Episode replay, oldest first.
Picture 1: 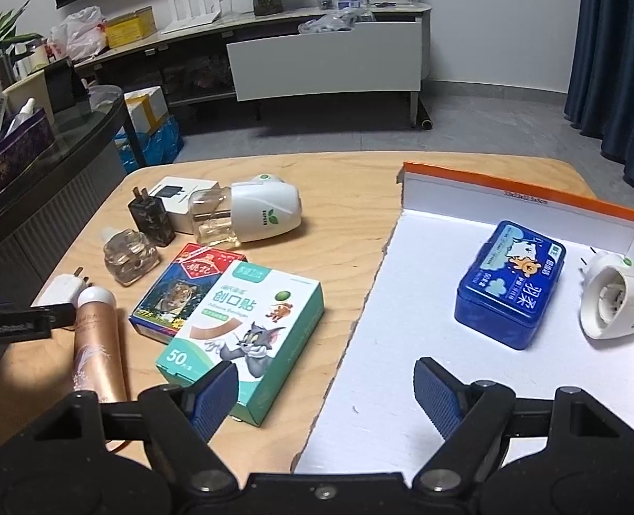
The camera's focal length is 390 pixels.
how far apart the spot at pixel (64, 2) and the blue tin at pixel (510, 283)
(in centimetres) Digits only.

204.8

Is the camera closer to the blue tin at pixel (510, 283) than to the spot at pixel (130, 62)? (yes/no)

yes

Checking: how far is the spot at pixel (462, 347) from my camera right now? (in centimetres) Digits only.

23.6

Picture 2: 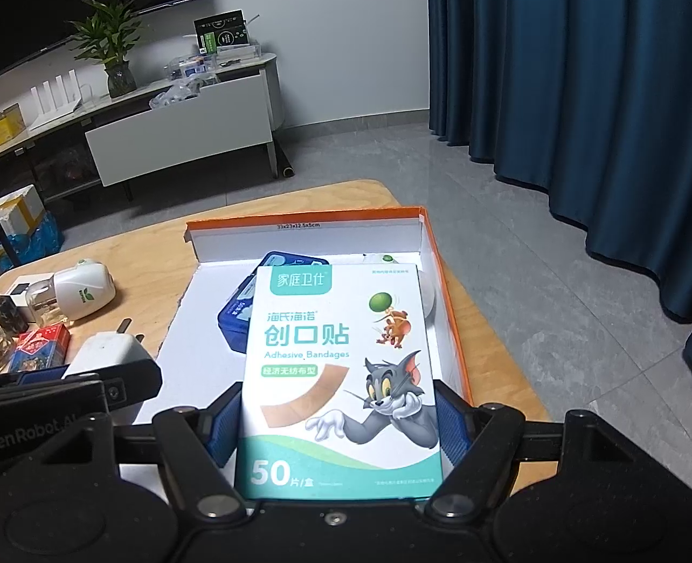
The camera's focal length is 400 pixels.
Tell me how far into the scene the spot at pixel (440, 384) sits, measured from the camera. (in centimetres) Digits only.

12.7

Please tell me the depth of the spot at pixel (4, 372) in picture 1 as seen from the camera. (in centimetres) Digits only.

25.3

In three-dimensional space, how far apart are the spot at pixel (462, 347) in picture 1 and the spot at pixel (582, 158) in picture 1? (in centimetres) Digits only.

132.1

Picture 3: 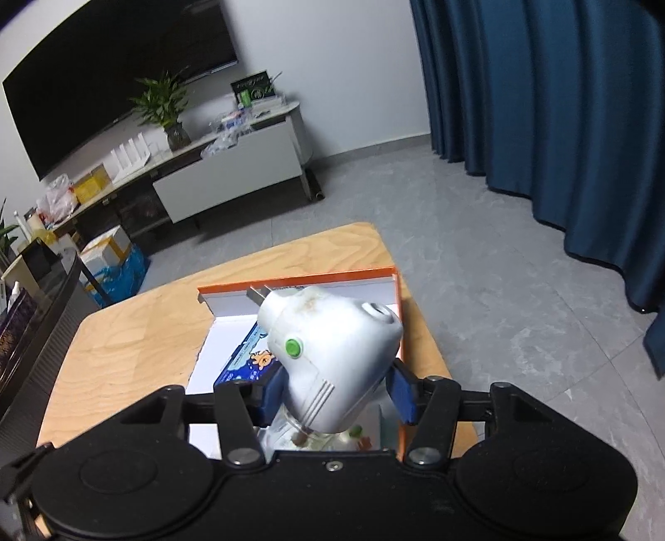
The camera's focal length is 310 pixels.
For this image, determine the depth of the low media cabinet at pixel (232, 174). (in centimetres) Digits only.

111.9

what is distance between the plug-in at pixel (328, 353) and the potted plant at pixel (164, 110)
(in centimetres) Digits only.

144.1

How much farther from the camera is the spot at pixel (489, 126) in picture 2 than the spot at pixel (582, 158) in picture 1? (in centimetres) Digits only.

19.4

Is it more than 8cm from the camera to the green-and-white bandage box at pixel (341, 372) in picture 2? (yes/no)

yes

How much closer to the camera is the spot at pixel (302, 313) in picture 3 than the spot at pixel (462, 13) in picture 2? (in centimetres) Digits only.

109.3

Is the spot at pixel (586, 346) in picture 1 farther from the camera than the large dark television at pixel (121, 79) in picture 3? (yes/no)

no

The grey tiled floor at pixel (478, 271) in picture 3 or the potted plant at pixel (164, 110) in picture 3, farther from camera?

potted plant

